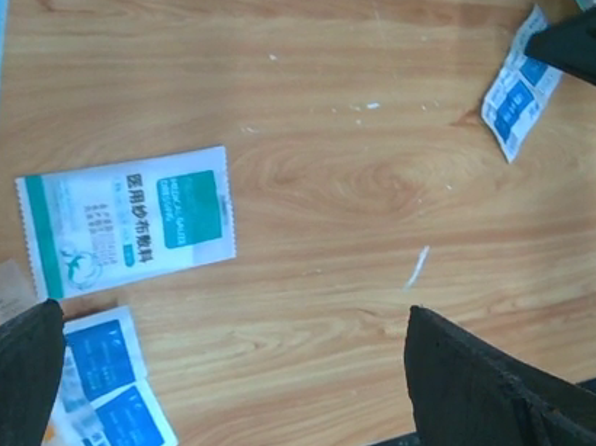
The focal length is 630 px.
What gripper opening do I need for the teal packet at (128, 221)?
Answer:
approx. 58 millimeters
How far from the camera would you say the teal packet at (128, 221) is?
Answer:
approx. 305 millimeters
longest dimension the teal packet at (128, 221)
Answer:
approx. 104 millimeters
